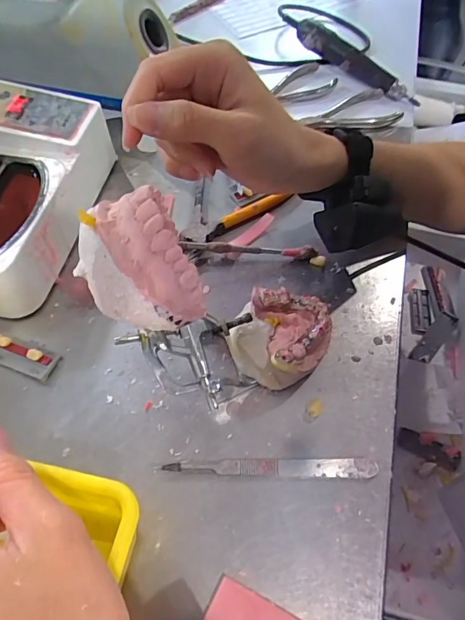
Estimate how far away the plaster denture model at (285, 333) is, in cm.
29.5
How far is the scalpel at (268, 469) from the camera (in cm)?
26.3
